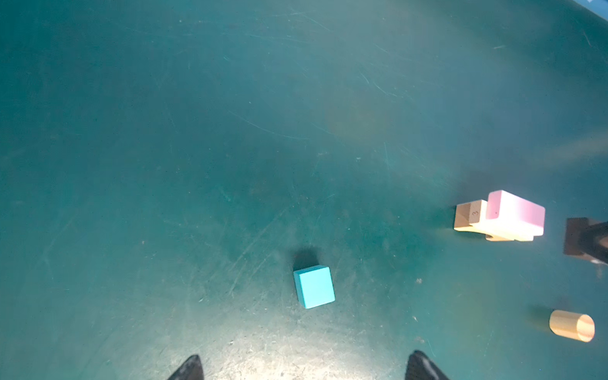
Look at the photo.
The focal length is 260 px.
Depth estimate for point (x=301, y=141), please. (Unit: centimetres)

28.1

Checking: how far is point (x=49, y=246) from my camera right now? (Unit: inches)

8.3

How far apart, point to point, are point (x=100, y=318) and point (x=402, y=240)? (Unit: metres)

0.301

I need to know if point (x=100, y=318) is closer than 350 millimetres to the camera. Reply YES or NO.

YES

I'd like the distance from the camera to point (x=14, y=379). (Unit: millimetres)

189

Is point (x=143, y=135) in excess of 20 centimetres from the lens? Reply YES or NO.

YES

